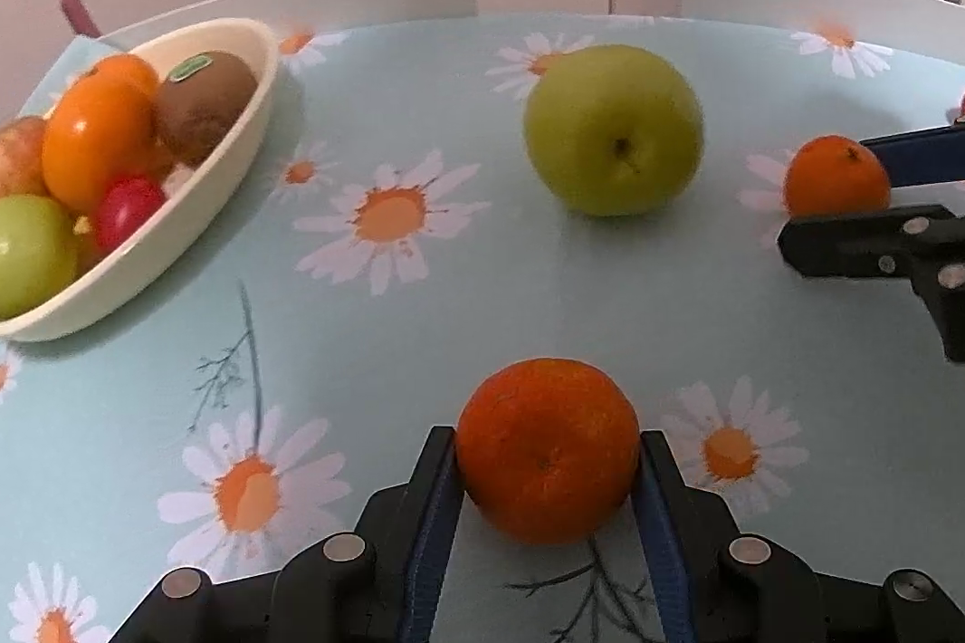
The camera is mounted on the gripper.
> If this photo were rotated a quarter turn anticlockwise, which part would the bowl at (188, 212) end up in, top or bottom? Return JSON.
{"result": "bottom"}
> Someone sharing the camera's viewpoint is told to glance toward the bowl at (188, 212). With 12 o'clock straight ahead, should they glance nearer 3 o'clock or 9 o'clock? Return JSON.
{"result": "9 o'clock"}
